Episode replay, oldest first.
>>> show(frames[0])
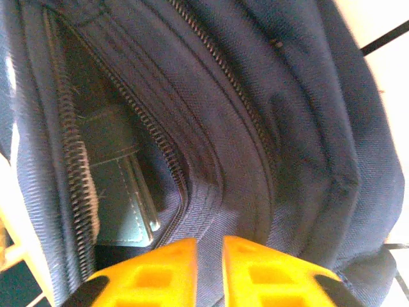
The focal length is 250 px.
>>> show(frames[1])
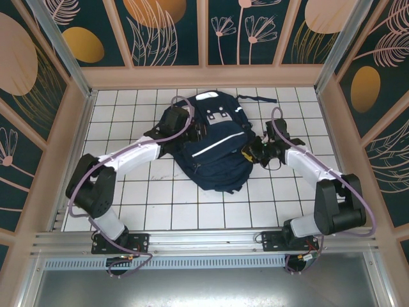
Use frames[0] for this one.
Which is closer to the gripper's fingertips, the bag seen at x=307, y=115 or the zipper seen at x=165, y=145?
The zipper
